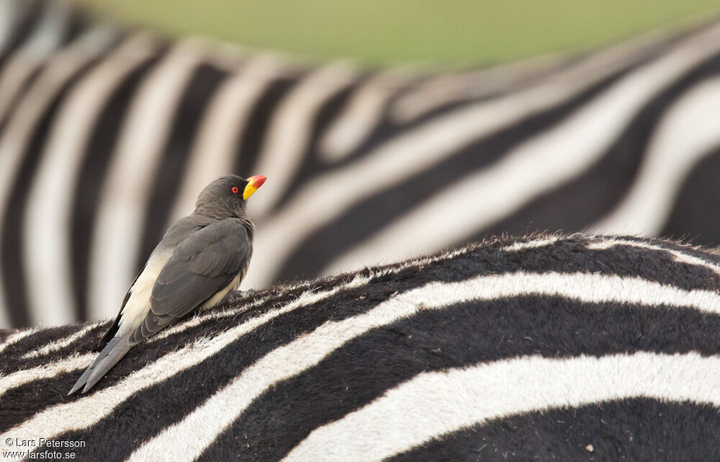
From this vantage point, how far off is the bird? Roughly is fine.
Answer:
about 772 millimeters
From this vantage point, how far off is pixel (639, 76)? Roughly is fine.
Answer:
about 1117 millimeters
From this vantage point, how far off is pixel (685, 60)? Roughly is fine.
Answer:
about 1115 millimeters
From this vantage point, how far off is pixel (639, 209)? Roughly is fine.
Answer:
about 1043 millimeters
